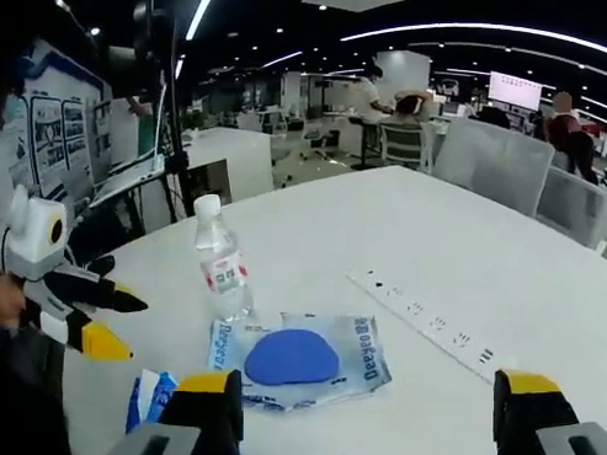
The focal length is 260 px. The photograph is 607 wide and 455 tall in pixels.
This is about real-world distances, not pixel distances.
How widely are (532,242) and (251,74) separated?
232.72 inches

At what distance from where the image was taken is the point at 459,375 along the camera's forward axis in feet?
0.77

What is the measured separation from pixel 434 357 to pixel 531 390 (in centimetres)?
25.7

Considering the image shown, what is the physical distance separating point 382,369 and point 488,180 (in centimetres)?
92.7

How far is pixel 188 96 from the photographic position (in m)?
4.48

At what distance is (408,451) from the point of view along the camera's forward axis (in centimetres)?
17.0

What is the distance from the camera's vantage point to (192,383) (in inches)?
3.66

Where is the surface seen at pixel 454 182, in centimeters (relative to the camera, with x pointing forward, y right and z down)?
(94.6, 61.7, -20.5)

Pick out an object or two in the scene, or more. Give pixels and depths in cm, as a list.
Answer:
- long white power strip [432,321]: 31.9 cm
- bottle [221,272]: 30.6 cm
- packet [297,358]: 28.3 cm

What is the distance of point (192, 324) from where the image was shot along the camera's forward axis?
36.2cm

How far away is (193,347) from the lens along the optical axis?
323mm

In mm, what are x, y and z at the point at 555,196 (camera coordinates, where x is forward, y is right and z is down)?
(774, 1128, -196)

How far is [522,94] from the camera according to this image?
188.2 centimetres

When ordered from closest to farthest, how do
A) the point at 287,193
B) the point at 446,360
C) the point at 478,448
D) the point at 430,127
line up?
the point at 478,448 → the point at 446,360 → the point at 287,193 → the point at 430,127

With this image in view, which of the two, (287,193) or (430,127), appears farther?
(430,127)

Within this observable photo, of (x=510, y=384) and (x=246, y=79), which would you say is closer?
(x=510, y=384)

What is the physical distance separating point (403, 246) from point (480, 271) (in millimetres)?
166

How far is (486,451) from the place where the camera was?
14.0 centimetres
